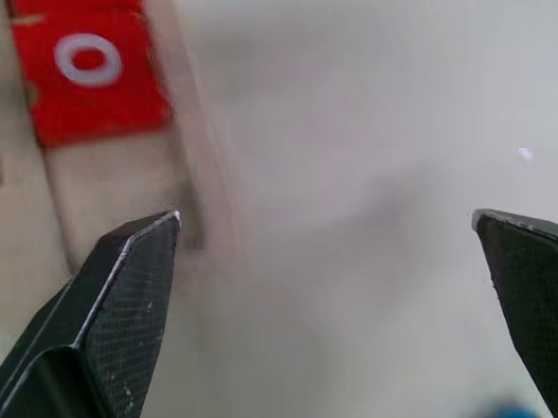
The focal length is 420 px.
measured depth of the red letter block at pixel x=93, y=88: 10.3 centimeters
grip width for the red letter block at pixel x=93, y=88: 3.0 centimeters
